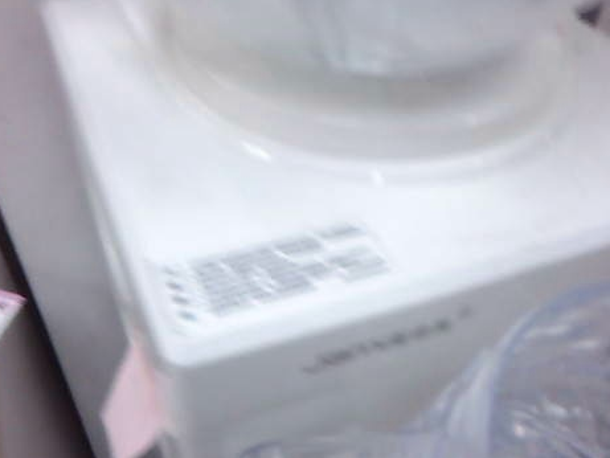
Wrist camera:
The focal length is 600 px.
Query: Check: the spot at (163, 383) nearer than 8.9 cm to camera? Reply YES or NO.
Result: NO
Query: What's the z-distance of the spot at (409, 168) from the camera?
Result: Roughly 24.4 cm.
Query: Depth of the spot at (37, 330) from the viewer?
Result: Roughly 58.9 cm.
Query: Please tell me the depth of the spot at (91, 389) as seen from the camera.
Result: 62.6 cm, roughly.
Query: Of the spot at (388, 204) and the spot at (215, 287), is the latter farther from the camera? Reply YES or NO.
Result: NO
